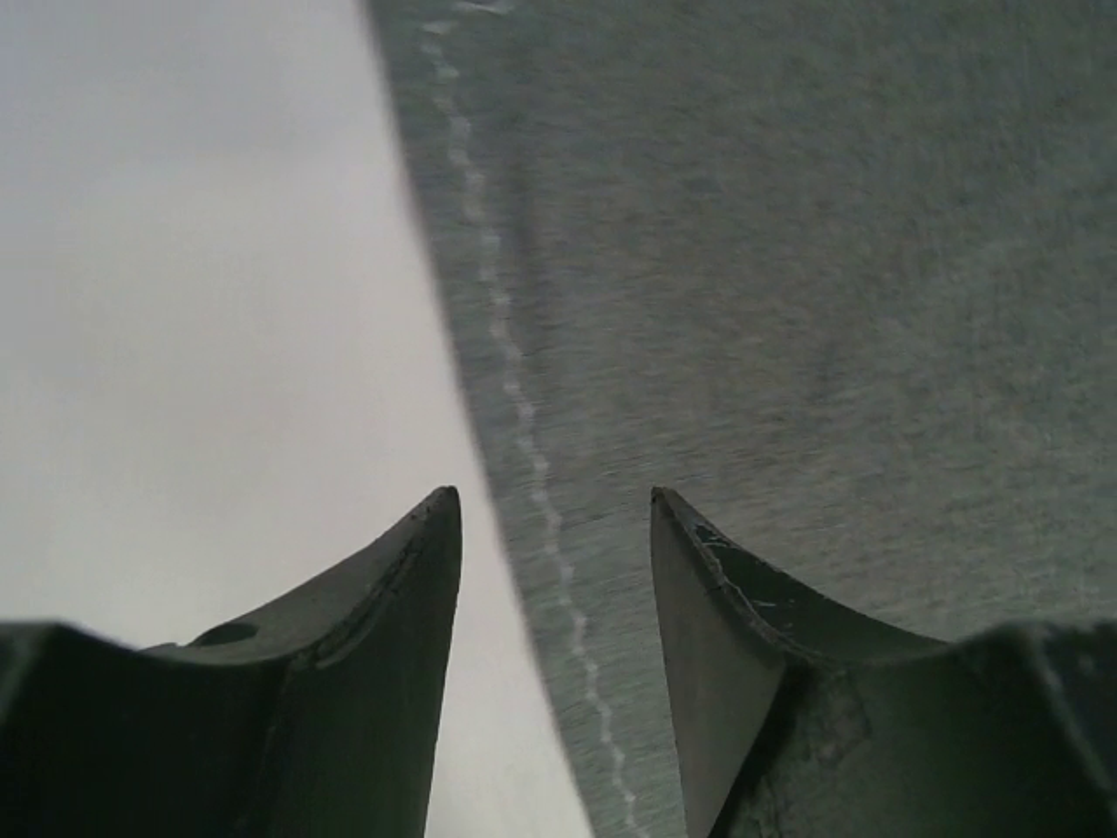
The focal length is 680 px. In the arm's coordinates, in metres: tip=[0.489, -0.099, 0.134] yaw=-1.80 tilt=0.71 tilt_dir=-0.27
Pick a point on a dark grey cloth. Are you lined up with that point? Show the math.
Dark grey cloth: pixel (777, 261)
Going straight down, the gripper lands at: (545, 416)
Error right in the image ≈ 0.089 m
Error up in the image ≈ 0.060 m
Image right, in the arm's axes = (cos(yaw), sin(yaw)) = (cos(-1.80), sin(-1.80)) = (-0.227, -0.974)
Image up, in the arm's axes = (-sin(yaw), cos(yaw)) = (0.974, -0.227)
Move = error right * image right + error up * image up = 0.089 * (-0.227, -0.974) + 0.060 * (0.974, -0.227) = (0.038, -0.100) m
New position = tip + move = (0.489, -0.099) + (0.038, -0.100) = (0.527, -0.199) m
Length of the move = sqrt(0.038^2 + (-0.100)^2) = 0.107 m
Lined up (within 0.02 m)? 0.107 >= 0.02, so no
